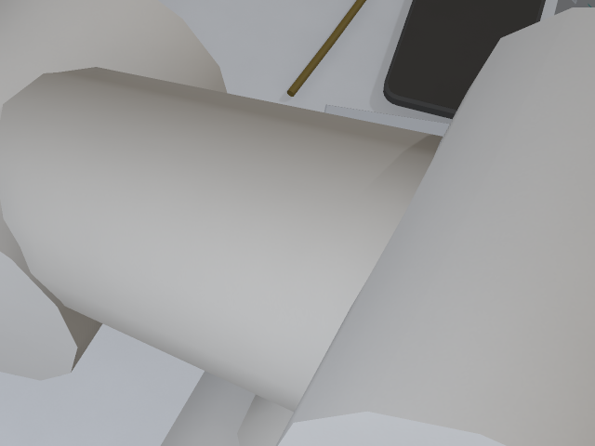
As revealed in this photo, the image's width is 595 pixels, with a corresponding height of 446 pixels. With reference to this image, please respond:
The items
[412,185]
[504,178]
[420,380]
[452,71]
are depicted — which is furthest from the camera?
[452,71]

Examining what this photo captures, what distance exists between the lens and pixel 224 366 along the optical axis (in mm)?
404

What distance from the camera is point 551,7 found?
2.762 feet

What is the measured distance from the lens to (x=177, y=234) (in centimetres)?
40.0

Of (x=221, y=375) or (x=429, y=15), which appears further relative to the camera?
(x=429, y=15)

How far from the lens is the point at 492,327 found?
28.3 centimetres

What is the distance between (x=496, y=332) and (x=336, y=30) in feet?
1.82

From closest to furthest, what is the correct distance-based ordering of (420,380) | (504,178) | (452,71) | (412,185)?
(420,380)
(504,178)
(412,185)
(452,71)

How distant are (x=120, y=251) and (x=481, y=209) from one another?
0.15 m

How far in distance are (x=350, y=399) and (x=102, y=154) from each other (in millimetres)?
175

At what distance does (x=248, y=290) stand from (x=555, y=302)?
0.11 m

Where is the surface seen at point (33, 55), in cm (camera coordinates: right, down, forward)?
(-9.3, -5.9, 51.0)

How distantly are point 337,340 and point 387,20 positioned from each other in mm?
539

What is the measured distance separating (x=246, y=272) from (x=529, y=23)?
1.601 ft

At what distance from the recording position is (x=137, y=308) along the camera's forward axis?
426 millimetres

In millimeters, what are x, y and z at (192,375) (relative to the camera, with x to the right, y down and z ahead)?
(-51, 74, 701)

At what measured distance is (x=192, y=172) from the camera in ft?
1.33

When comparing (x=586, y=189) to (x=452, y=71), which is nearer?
(x=586, y=189)

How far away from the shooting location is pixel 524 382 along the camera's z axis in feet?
0.90

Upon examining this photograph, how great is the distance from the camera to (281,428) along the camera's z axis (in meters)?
0.41

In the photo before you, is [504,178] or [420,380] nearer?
[420,380]

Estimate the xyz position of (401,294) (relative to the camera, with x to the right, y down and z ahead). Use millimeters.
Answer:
(22, 15, 304)

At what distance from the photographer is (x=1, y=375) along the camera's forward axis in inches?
27.50
